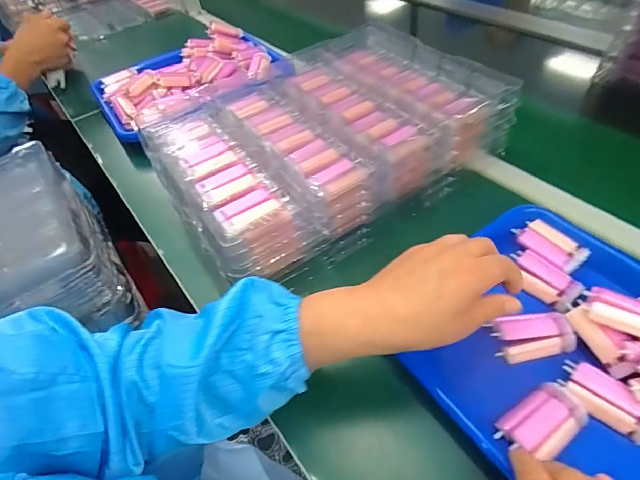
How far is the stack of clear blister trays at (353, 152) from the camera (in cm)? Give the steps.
Edges: (208, 256), (515, 79)
Physical size ≈ 47.9 cm
Apparent size = sqrt((515 - 208)^2 + (256 - 79)^2) = 354 px
Focal length ≈ 390 px
Distance = focal length * physical size / apparent size = 390 * 47.9 / 354 = 52.8 cm
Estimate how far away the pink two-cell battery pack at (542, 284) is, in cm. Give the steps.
Edges: (510, 255), (576, 298)
Physical size ≈ 7.9 cm
Apparent size = sqrt((576 - 510)^2 + (298 - 255)^2) = 79 px
Distance = focal length * physical size / apparent size = 390 * 7.9 / 79 = 39.0 cm
